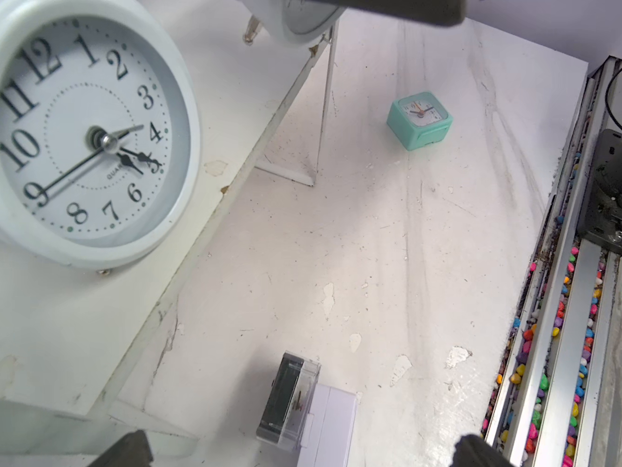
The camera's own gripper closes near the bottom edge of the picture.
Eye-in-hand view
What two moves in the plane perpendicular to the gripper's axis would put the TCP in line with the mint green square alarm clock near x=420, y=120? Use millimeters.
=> Move 147 mm to the right and 72 mm up.
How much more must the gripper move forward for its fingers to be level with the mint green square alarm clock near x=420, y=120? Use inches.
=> Roughly 15.1 in ahead of the tips.
